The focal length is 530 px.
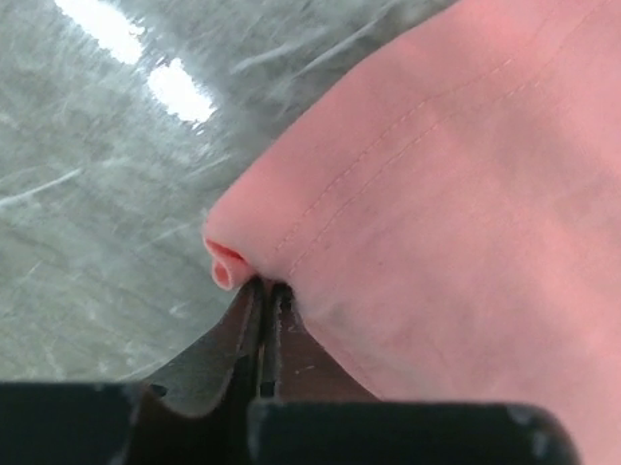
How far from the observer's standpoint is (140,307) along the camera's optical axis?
154 mm

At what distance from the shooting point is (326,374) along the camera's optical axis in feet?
0.278

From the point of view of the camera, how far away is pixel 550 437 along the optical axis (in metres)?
0.033

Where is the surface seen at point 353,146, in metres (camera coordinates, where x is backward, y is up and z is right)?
(-0.133, 0.022, 0.011)

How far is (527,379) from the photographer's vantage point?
0.532 ft

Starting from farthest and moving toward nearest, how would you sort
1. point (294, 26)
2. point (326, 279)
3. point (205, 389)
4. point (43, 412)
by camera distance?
point (326, 279) > point (294, 26) > point (205, 389) > point (43, 412)

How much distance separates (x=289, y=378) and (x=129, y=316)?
0.090 metres

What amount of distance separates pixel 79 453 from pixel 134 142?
0.366 ft

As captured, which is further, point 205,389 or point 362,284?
point 362,284

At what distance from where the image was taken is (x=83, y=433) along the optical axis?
1.24 inches

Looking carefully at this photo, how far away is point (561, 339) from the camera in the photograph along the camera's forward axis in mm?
156

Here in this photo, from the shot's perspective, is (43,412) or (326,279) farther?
(326,279)

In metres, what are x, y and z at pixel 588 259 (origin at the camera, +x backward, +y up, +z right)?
(-0.146, -0.007, 0.076)

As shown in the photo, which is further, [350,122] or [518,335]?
[518,335]

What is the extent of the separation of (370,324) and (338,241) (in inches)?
1.10

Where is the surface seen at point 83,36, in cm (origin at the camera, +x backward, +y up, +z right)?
(-12.0, 4.6, -5.3)

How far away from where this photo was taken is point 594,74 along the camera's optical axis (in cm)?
12.5

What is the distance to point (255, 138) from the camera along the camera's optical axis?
0.432 feet

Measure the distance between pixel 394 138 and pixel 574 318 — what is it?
0.250 ft

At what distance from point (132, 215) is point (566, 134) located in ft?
0.372

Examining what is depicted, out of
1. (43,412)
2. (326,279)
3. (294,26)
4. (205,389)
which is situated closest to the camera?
(43,412)

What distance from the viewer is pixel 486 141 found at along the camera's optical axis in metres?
0.132

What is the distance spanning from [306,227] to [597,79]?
7.9 centimetres
